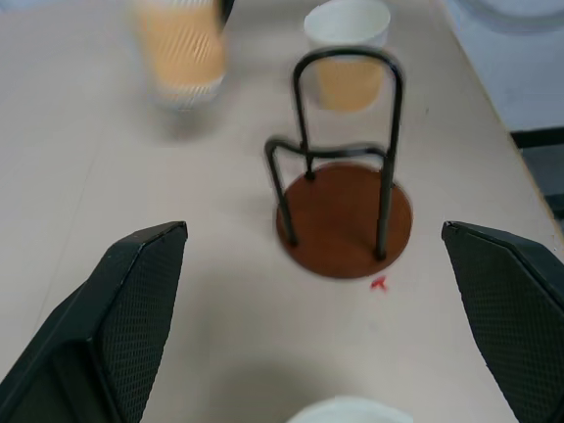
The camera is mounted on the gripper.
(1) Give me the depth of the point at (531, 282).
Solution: 7.0 centimetres
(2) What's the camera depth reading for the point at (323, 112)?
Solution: 37.3 centimetres
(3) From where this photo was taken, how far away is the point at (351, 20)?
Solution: 34.2 centimetres
